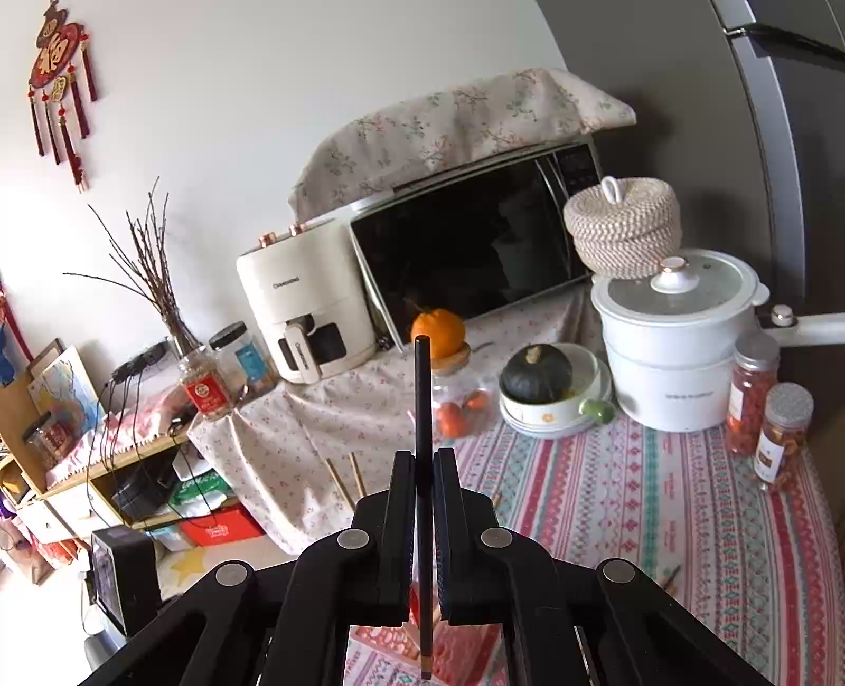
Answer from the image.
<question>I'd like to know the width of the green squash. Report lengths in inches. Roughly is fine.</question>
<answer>4 inches</answer>
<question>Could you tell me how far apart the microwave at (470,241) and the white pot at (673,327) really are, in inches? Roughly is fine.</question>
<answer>15 inches</answer>
